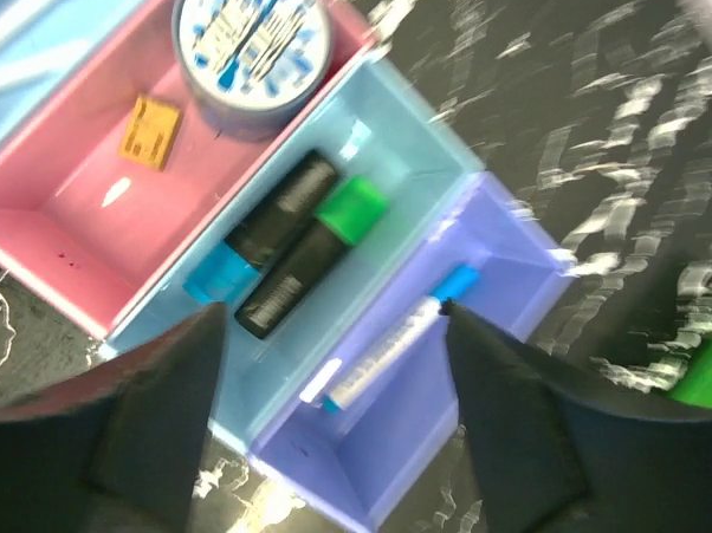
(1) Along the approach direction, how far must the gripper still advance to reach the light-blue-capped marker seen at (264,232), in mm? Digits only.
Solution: 88
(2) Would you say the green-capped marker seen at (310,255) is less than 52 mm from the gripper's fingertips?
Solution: no
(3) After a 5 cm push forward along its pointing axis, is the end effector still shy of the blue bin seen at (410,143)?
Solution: yes
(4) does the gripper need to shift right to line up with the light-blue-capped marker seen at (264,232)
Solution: no
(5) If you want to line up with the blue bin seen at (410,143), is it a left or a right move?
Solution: right
